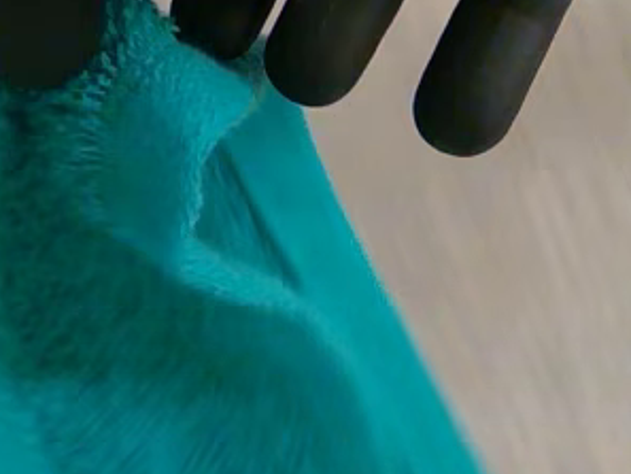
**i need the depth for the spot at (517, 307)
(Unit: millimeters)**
approx. 591 millimeters

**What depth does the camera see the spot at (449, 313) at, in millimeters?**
approx. 598 millimeters

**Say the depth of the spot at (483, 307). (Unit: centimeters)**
approx. 59.5 centimeters

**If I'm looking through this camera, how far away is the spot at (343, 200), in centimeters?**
approx. 62.6 centimeters

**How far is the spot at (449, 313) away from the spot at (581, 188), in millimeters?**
approx. 125 millimeters

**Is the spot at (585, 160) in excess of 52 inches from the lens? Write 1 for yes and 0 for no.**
0

